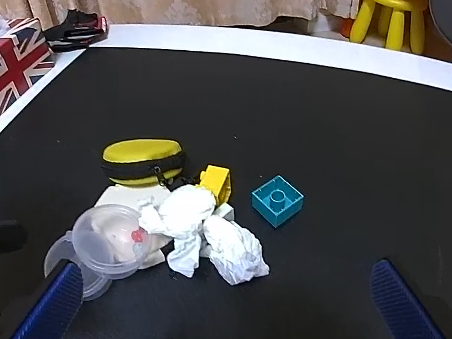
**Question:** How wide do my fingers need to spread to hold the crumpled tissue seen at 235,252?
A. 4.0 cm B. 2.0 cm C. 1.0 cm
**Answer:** A.

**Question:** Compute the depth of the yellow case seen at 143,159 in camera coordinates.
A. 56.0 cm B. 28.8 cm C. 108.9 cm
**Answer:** B.

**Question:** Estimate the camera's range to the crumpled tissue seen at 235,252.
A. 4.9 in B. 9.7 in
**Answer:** B.

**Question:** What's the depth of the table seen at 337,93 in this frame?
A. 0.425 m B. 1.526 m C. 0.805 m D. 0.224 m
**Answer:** A.

